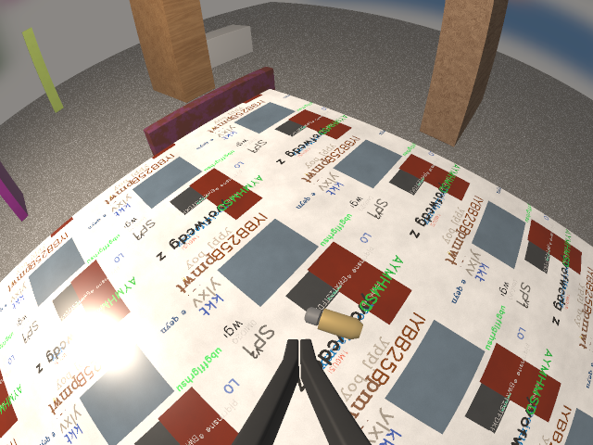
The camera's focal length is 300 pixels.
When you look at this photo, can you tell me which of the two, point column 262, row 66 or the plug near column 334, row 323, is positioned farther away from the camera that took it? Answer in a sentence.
In this photo, of point column 262, row 66 and the plug near column 334, row 323, the more distant one is point column 262, row 66.
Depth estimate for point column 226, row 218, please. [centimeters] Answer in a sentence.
The distance between the lens and point column 226, row 218 is 34.5 cm.
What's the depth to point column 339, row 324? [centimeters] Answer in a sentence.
Relative to the camera, point column 339, row 324 sits at a depth of 24.0 cm.
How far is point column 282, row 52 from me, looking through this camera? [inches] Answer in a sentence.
The z-distance from the camera to point column 282, row 52 is 98.5 in.
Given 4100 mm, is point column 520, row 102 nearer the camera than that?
Yes
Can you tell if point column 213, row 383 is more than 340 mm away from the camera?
No
